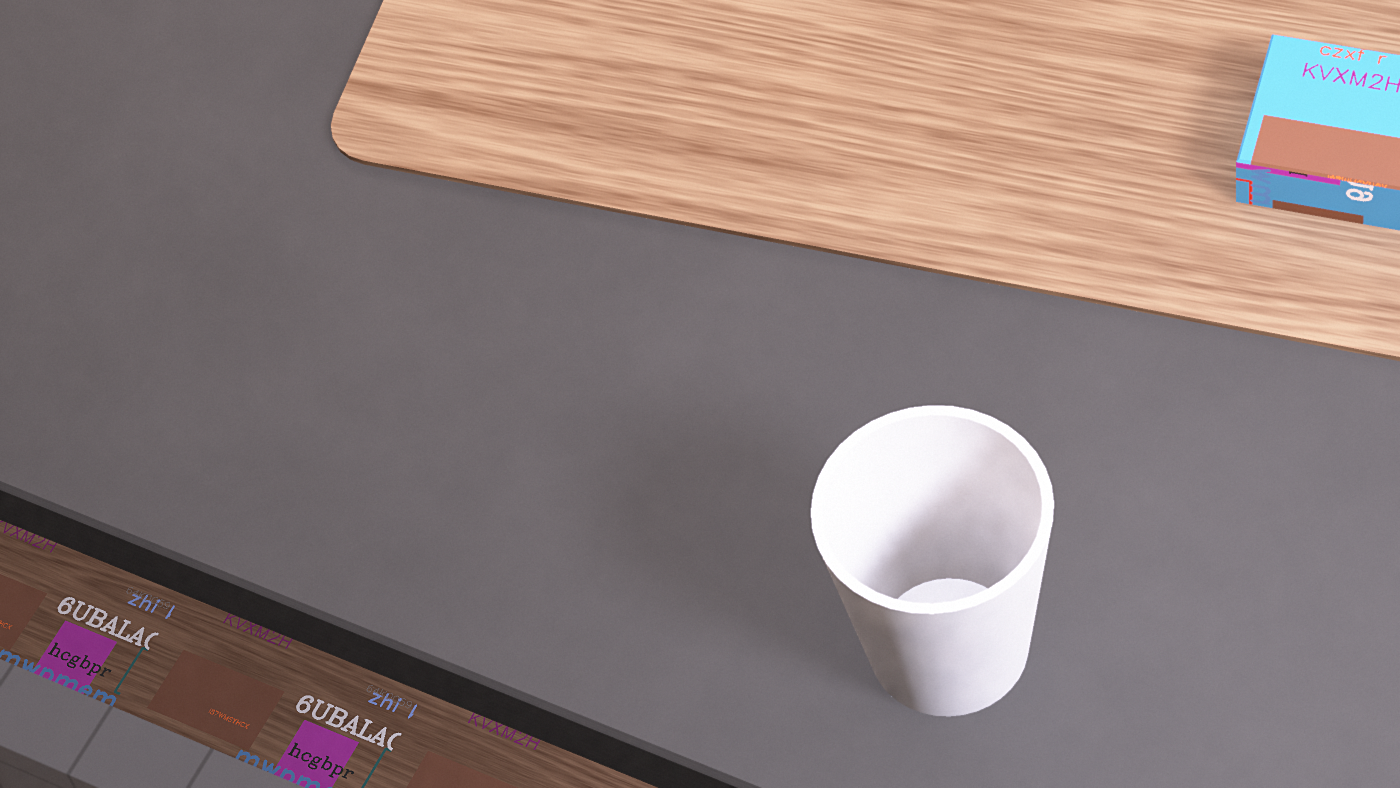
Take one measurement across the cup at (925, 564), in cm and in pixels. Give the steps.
Real span ≈ 6.4 cm
Opposite edges: (843, 602), (1052, 508)
Span in the image = sqrt((1052 - 843)^2 + (602 - 508)^2) = 229 px
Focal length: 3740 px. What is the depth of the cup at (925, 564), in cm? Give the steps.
Depth = focal length * real span / span in the image = 3740 * 6.4 / 229 = 104.5 cm
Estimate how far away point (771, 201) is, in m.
1.203
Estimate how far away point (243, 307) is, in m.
1.207
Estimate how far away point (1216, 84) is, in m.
1.208
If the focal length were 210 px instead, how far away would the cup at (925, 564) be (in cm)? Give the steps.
Depth = focal length * real span / span in the image = 210 * 6.4 / 229 = 5.9 cm
